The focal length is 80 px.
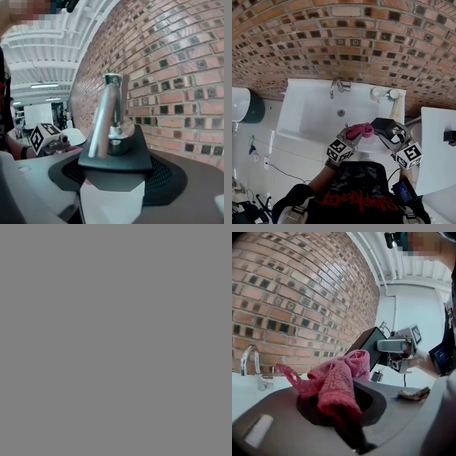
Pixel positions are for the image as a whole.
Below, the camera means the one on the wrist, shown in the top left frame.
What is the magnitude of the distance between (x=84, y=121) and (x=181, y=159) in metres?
1.943

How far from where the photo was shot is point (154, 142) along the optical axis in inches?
16.44

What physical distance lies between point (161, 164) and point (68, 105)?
569.2 centimetres

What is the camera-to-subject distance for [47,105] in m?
2.530

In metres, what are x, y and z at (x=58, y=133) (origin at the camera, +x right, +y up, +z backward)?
(-0.164, -0.065, -0.207)

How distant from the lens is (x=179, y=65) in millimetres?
256

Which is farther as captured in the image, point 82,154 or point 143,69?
point 143,69

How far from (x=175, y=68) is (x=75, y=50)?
2.563 m

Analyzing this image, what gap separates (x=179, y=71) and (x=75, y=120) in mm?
3475

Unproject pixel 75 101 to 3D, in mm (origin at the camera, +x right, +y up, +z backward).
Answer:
(-1257, 368, -2556)

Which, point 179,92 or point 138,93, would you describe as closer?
point 179,92

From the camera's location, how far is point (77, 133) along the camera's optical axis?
206.3 centimetres

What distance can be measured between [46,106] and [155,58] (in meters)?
3.501

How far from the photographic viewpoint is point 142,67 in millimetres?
426

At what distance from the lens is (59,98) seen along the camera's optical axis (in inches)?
186.70

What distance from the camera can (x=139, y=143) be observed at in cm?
9.2

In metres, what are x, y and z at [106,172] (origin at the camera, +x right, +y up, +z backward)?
(-0.007, -0.063, -0.069)

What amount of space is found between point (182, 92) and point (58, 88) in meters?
5.601

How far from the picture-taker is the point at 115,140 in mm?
78

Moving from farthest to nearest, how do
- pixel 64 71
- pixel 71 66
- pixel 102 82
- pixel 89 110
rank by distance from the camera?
pixel 64 71 > pixel 71 66 > pixel 89 110 > pixel 102 82

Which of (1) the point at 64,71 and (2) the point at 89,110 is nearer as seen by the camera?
(2) the point at 89,110

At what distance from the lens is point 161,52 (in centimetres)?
31.0

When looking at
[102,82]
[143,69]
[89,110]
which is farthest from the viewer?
[89,110]
